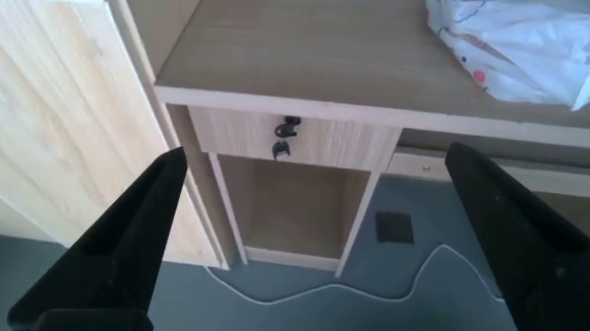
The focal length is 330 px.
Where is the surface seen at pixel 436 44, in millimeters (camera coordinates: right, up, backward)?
(196, 168, -469)

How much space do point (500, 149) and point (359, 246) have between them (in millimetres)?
642

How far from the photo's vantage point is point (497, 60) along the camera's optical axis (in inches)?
15.06

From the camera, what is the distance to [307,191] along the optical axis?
0.988 metres

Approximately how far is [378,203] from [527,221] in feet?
3.513

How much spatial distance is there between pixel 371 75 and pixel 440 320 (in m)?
0.802

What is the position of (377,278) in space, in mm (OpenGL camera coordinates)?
(243, -336, -988)

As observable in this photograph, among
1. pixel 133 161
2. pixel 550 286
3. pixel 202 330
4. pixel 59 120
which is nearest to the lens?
pixel 550 286

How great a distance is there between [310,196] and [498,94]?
24.99 inches

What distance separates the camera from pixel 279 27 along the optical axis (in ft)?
1.578

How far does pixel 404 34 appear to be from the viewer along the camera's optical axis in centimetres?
48.1

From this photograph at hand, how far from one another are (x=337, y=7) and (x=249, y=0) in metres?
0.137

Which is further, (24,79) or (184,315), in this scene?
(184,315)

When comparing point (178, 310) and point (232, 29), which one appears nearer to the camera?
point (232, 29)

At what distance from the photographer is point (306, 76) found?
0.420 meters

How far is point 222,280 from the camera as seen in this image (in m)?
0.957

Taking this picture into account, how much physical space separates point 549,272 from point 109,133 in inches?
20.61

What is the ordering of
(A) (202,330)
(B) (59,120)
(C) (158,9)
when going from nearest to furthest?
(C) (158,9) < (B) (59,120) < (A) (202,330)

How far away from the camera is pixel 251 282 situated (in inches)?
37.69

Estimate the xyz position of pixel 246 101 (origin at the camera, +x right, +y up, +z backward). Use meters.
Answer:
(-0.059, 0.077, -0.403)

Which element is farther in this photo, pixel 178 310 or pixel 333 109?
pixel 178 310

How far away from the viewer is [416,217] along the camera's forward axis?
110.4 centimetres

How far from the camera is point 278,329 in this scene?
0.890m
